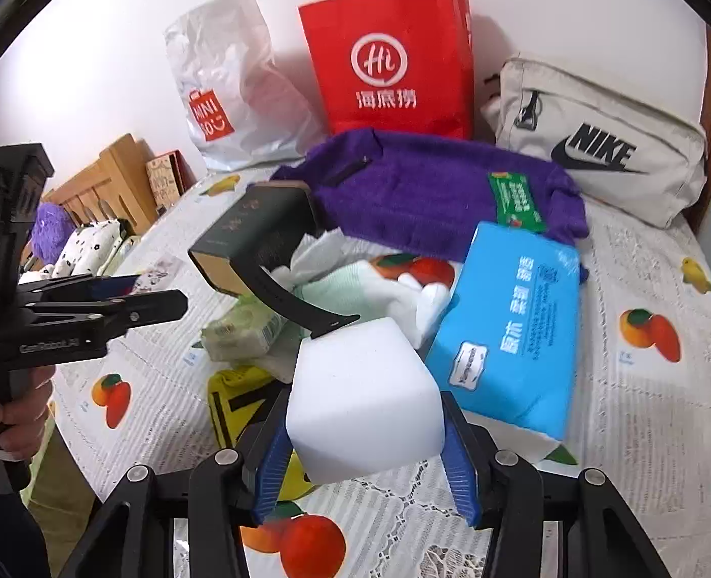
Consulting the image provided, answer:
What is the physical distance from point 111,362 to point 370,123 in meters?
0.493

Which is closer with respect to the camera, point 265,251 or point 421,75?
point 265,251

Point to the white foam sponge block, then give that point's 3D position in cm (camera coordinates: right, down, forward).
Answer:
(365, 394), at (0.3, 3.4, 9.8)

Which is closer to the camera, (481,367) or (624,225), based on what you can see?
(481,367)

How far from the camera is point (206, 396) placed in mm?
228

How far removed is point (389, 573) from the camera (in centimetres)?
12.4

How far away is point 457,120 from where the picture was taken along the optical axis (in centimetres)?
38.5

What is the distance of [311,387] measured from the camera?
0.110m

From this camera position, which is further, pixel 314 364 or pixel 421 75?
pixel 421 75

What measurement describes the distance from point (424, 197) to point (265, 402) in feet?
0.929

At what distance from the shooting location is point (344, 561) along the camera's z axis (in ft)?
0.438

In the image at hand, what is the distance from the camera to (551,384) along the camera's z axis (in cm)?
13.4

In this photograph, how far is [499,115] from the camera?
1.231ft

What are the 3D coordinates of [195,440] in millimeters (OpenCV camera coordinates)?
(-130, 117, 203)

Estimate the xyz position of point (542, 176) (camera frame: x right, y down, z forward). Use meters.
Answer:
(0.239, -0.152, 0.333)

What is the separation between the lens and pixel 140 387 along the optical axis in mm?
246

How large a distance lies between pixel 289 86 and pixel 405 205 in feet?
1.025

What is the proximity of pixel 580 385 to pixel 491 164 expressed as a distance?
313 mm
